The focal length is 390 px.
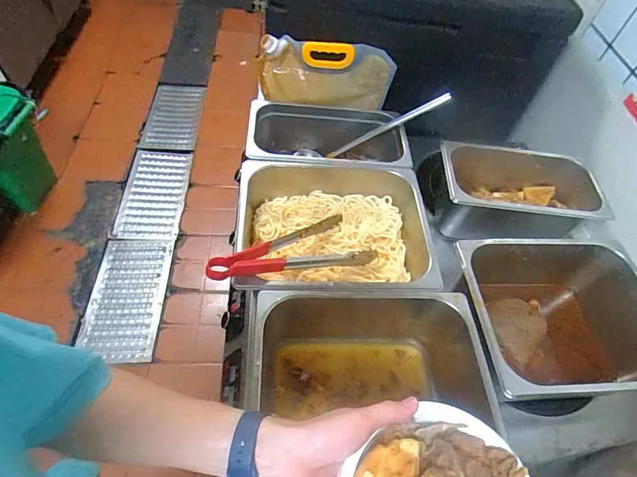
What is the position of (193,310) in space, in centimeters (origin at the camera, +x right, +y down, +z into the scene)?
(-53.2, 30.6, 166.5)

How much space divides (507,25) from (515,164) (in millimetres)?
313

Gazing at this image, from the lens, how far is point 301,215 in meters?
0.75

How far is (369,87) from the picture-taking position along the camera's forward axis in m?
0.87

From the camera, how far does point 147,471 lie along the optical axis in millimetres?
1059

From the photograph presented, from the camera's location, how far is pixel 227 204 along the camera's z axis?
6.888 ft

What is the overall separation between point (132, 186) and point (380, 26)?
1.66 metres

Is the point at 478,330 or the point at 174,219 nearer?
the point at 478,330

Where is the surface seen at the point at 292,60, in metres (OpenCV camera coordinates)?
(-0.052, -0.364, 0.812)

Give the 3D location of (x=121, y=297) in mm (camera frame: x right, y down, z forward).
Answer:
(-845, 256, 1685)

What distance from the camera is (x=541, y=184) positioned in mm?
872

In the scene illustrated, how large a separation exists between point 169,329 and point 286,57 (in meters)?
1.20

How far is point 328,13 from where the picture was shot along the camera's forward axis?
850mm

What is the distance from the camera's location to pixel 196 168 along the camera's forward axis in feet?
7.32

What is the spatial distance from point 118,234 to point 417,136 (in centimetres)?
154.2

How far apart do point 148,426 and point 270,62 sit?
28.17 inches

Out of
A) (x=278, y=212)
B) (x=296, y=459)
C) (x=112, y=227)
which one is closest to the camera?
(x=296, y=459)

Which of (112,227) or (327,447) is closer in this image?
(327,447)

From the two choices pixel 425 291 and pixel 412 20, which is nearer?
pixel 425 291

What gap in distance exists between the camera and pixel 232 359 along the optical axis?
2.230ft

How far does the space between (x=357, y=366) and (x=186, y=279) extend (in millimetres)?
1281

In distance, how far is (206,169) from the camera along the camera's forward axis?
224.2cm

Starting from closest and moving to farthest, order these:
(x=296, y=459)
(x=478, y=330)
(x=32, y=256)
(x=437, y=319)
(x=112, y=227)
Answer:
(x=296, y=459) < (x=478, y=330) < (x=437, y=319) < (x=32, y=256) < (x=112, y=227)
